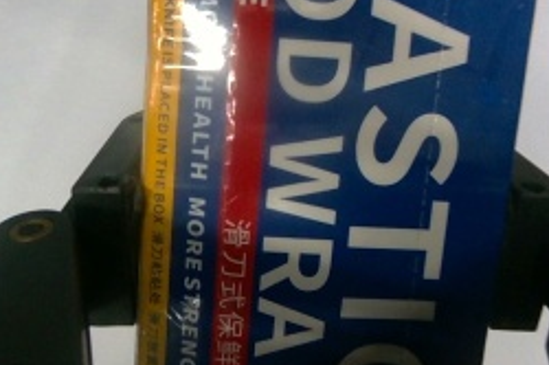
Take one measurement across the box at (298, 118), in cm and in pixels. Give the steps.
Real size ≈ 4.9 cm
Edges: (145, 113), (513, 125)
Apparent size = √((513 - 145)² + (125 - 113)²) = 368 px
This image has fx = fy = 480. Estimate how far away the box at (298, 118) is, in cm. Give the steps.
Depth = focal length · real size / apparent size = 480 · 4.9 / 368 = 6.4 cm
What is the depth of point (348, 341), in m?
0.065
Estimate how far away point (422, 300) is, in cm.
6.4
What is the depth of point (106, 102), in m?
0.263
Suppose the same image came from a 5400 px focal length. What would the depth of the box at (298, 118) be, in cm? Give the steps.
Depth = focal length · real size / apparent size = 5400 · 4.9 / 368 = 71.9 cm
